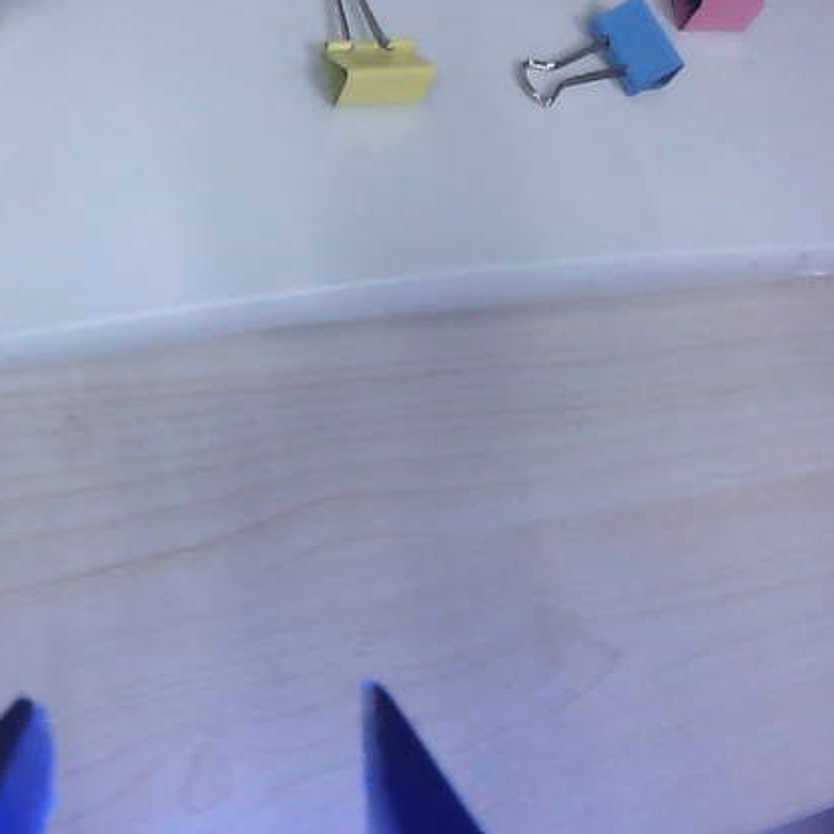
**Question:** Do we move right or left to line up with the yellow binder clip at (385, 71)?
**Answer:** Right

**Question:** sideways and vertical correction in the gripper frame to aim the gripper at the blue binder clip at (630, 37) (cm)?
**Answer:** Right: 10.3 cm, up: 3.3 cm

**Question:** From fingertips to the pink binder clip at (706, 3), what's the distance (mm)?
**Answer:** 263 mm

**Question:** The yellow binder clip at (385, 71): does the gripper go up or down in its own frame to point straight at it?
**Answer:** Up

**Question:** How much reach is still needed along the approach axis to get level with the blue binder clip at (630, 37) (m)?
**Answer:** 0.207 m

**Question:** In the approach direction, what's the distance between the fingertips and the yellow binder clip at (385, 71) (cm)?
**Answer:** 16.6 cm

